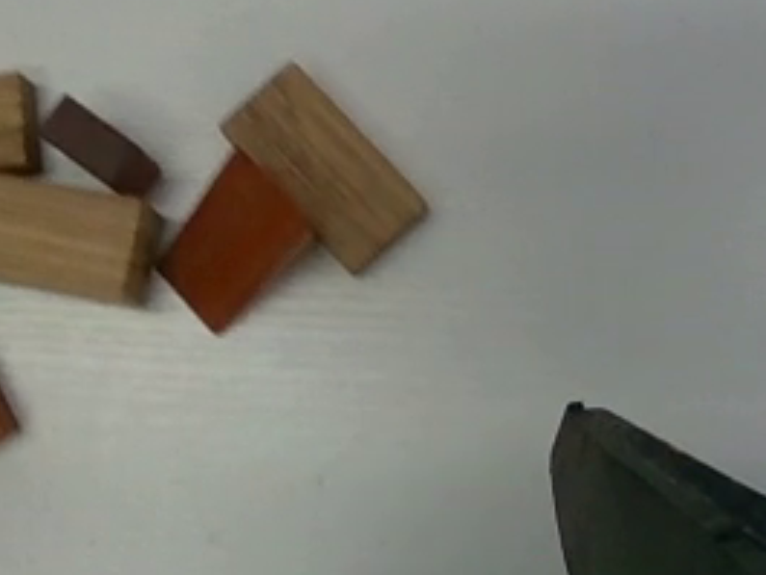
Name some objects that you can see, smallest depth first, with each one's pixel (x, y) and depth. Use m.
- reddish brown wooden block: [247, 229], 0.316 m
- reddish brown wooden block: [73, 131], 0.326 m
- light brown wooden block: [345, 186], 0.328 m

